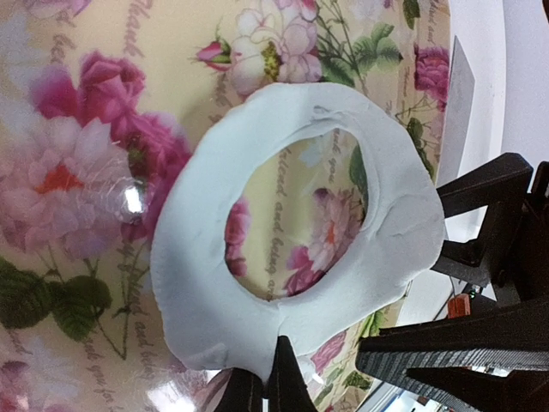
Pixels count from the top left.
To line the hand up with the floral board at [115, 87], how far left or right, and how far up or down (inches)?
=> 1 inch to the left, then 3 inches up
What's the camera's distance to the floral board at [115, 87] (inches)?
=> Approx. 2 inches
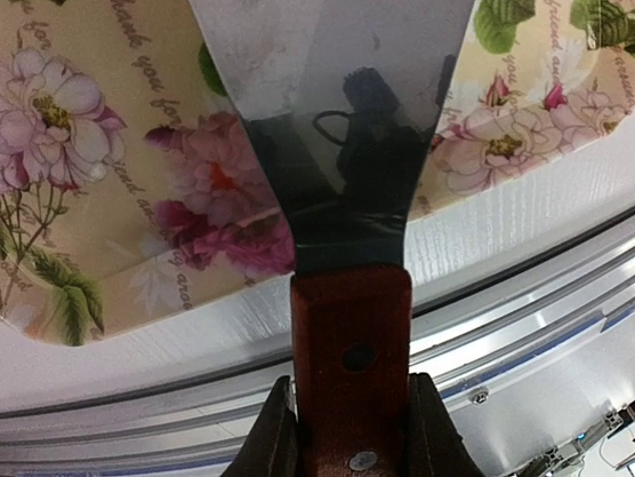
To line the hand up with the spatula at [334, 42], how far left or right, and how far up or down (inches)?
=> 0 inches to the left, then 3 inches up
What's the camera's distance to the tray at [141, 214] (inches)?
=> Approx. 4 inches
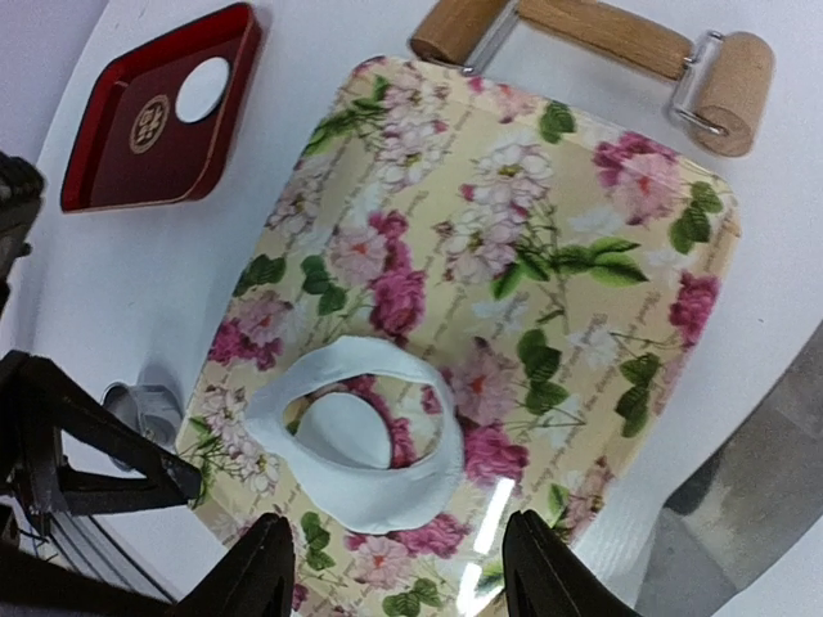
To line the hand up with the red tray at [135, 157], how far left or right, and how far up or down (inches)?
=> 9 inches to the left, then 2 inches up
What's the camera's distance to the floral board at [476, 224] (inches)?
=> Approx. 8 inches
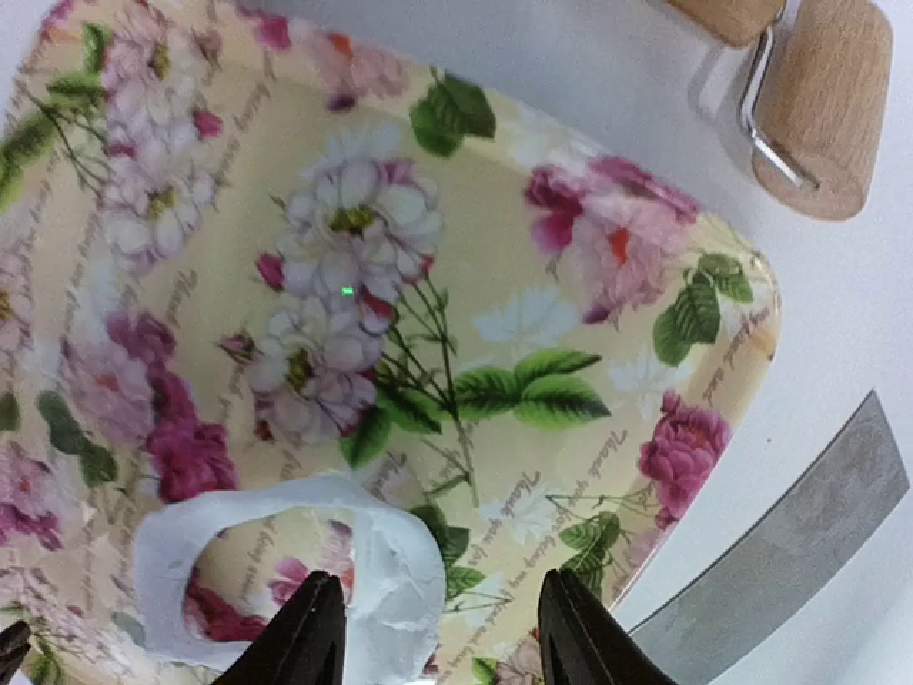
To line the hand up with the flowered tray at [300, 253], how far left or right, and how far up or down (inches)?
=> 1 inch to the left, then 2 inches up
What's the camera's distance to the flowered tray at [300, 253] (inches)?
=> Approx. 4 inches
